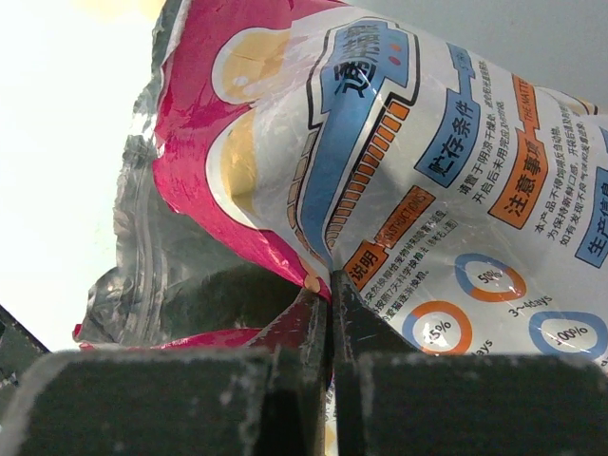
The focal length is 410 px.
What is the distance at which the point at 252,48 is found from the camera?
14.4cm

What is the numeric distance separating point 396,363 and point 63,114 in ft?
1.92

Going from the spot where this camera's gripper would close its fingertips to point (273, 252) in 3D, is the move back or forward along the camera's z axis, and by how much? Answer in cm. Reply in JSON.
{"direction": "back", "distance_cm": 2.8}

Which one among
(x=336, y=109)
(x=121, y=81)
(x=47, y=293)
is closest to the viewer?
(x=336, y=109)

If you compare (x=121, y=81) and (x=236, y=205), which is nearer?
(x=236, y=205)

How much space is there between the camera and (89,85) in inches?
19.61

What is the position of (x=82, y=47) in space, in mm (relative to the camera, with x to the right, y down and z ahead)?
(-264, -215, 504)

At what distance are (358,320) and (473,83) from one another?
0.08 m

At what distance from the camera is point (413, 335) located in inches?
5.39

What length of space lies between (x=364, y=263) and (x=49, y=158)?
1.717ft

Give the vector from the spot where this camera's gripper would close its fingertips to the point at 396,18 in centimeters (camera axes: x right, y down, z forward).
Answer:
(7.2, -20.2, 20.4)

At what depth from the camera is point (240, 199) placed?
0.11 m

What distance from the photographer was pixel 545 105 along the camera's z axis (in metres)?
0.13

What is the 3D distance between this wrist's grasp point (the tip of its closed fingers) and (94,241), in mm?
423

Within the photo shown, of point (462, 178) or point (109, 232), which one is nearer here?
point (462, 178)

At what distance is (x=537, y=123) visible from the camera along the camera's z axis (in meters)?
0.12

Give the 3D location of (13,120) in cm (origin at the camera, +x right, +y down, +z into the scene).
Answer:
(-37.4, -13.9, 55.0)

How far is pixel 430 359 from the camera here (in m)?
0.03

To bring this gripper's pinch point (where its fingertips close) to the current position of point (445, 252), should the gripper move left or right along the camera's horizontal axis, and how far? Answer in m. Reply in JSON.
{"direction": "right", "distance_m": 0.033}

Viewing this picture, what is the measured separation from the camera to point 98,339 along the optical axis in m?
0.22

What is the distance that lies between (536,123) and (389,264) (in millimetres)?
62

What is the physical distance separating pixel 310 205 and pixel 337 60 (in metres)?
0.04

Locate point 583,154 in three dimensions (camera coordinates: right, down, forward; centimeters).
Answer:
(8.6, -2.3, 12.0)

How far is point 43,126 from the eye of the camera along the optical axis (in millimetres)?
527

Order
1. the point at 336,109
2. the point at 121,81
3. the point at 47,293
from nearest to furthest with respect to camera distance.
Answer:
the point at 336,109 → the point at 121,81 → the point at 47,293

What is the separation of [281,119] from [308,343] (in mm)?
57

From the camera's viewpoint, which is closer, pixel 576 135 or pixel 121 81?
pixel 576 135
